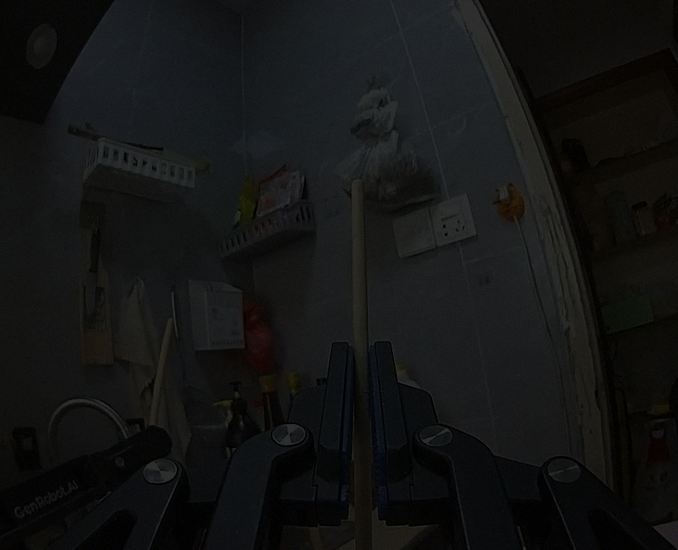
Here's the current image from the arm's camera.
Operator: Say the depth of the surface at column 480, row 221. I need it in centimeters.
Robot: Approx. 74.5 centimetres.
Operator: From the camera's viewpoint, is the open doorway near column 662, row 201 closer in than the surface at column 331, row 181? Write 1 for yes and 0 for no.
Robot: 0
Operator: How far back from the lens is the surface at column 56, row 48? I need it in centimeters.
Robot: Approx. 52.1 centimetres.
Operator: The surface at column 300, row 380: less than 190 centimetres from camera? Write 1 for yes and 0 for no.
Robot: 1
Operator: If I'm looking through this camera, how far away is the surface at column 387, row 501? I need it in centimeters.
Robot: Approx. 6.9 centimetres.
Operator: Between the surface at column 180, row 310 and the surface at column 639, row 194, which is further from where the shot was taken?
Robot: The surface at column 639, row 194.
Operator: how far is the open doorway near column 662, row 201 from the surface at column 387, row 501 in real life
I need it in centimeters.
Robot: Approx. 210.0 centimetres.
